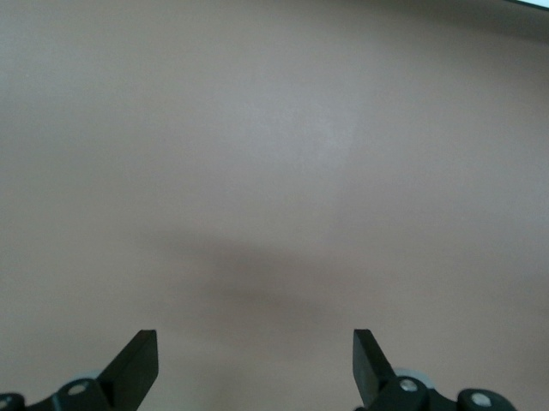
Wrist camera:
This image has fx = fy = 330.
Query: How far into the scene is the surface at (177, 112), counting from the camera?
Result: Approximately 57 cm.
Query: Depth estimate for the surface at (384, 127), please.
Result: Approximately 56 cm.
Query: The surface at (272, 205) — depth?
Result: Approximately 58 cm.
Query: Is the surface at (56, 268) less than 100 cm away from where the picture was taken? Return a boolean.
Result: True
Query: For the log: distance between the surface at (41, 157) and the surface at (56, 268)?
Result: Approximately 20 cm.
